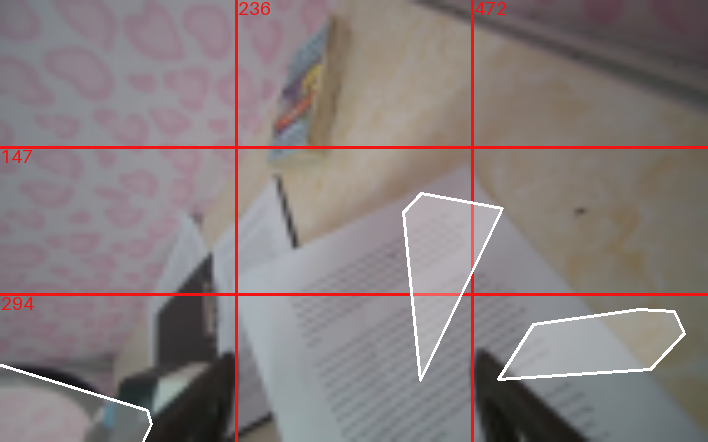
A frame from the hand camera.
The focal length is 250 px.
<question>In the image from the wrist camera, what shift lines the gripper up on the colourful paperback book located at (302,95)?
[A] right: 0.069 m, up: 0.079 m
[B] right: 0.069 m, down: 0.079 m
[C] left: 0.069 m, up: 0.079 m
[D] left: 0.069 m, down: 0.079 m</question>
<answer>[C] left: 0.069 m, up: 0.079 m</answer>
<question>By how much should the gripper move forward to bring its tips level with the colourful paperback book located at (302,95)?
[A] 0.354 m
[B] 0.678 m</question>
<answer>[A] 0.354 m</answer>
